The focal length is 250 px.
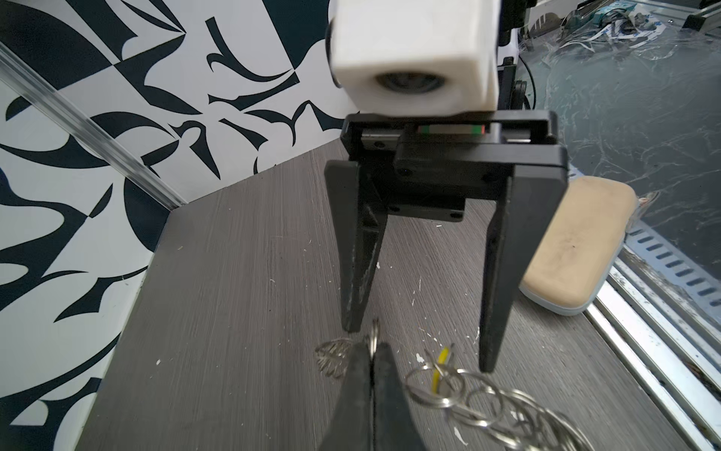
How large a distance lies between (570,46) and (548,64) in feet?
0.259

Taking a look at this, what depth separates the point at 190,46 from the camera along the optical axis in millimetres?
516

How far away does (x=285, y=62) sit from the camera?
574 millimetres

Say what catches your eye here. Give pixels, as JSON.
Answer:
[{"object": "yellow tag", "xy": [440, 365]}]

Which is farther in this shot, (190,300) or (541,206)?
(190,300)

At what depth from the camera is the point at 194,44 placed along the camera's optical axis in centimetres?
51.5

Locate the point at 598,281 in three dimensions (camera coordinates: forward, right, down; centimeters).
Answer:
(26.6, 24.2, 6.6)

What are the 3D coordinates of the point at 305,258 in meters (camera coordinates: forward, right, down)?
(0.447, -0.113, 0.071)

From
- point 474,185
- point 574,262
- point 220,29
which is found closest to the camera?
point 474,185

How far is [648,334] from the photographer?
0.257m

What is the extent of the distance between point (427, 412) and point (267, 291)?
29.4cm

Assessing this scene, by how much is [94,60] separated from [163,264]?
401mm

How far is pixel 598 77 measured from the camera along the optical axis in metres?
0.490

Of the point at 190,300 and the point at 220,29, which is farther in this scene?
the point at 220,29

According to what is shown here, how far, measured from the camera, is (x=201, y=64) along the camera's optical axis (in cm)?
54.0

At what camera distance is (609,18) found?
0.574 metres

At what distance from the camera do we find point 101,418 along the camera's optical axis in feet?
1.251

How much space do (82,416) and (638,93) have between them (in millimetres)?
1057
